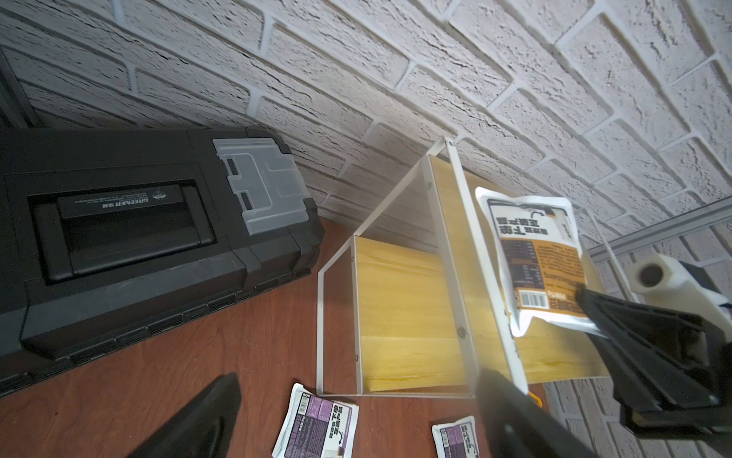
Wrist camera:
Find the black plastic toolbox. Give the pixel, then the depth in meters.
Answer:
x=138, y=238, 0.248 m
